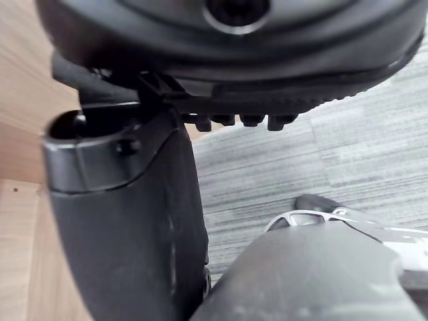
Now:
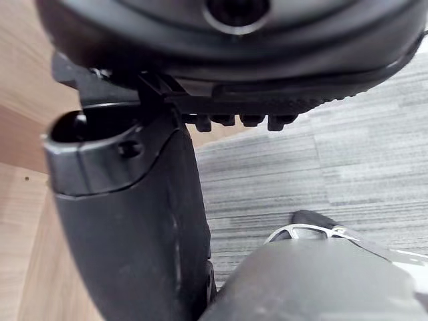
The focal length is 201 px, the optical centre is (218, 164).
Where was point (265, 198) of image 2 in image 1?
[266, 186]
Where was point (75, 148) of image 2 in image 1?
moved
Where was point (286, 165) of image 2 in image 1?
[284, 151]
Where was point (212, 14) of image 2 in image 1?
on the gripper
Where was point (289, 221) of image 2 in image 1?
[292, 207]
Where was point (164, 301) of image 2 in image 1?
moved
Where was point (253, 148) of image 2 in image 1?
[249, 136]
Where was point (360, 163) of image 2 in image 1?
[358, 142]
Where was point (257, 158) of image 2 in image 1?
[254, 146]
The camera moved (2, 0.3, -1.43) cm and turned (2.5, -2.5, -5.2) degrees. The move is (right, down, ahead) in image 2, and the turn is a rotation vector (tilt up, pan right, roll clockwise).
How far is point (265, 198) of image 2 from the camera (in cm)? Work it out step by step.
In image 1: (266, 186)
Lens distortion: small
Corrected for the turn = (266, 186) rotated by (-2.5, 2.5, 5.2) degrees = (273, 200)
Parallax in x = 273 - 265 = 8 px, too small to triangulate
Depth by eye ~ 58.6 cm
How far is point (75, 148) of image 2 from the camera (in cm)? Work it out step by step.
In image 1: it moved, so can't triangulate
Depth by eye ~ 4.4 cm
